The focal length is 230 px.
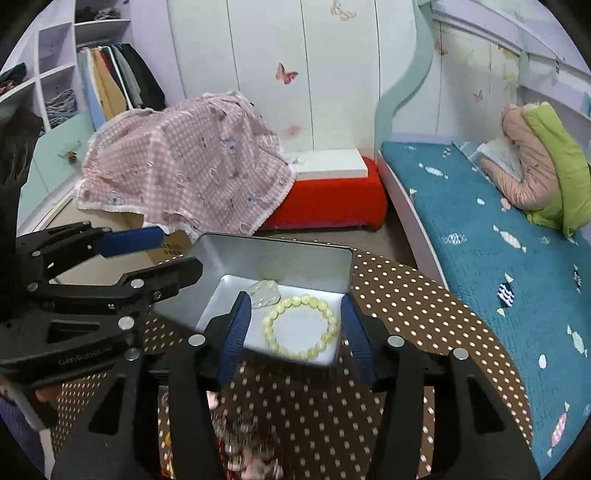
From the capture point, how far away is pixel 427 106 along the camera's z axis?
3.331 ft

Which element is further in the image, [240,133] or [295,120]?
[295,120]

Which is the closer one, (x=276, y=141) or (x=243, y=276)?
(x=243, y=276)

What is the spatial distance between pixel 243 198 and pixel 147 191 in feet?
1.661

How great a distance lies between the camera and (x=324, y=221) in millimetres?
1237

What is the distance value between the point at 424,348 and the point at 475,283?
50.2cm

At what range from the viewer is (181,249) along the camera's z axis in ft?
3.005

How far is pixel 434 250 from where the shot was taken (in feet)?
2.048

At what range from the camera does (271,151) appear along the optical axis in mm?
1080

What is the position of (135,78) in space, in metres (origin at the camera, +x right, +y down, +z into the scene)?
(-0.849, -0.863, 0.748)

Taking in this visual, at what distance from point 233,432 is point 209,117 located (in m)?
0.965

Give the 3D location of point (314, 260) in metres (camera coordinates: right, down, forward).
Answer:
(0.017, 0.017, 0.191)

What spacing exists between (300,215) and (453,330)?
3.538ft

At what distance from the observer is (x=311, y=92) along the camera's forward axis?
1077 millimetres

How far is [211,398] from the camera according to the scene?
0.463 feet

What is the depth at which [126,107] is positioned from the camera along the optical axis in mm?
738

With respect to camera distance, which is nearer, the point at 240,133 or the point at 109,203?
the point at 109,203

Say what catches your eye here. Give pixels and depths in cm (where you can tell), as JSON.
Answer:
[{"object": "cream bead bracelet", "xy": [301, 327]}, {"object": "silver metal tin", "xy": [222, 259], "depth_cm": 23.0}, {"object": "pale jade pendant", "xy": [264, 292], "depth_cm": 22.2}, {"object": "brown polka-dot table", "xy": [406, 295], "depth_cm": 20.6}]
